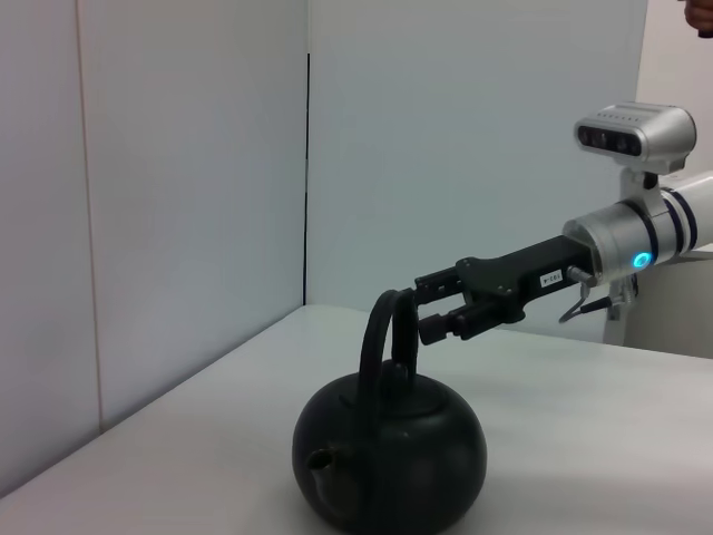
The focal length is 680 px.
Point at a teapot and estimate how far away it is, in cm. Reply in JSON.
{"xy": [390, 457], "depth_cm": 42.0}
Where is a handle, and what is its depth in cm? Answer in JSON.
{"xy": [397, 305], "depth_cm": 46.0}
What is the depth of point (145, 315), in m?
0.63
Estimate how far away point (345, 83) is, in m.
0.87
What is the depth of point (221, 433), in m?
0.59
